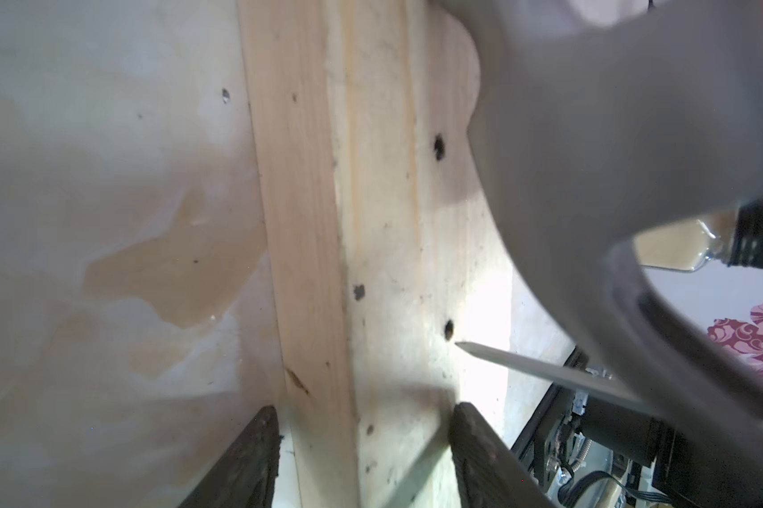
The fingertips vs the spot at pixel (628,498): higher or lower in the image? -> Higher.
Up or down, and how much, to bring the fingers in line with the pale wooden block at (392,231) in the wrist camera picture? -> 6.2 cm up.
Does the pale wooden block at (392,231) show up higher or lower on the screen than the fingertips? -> Higher.
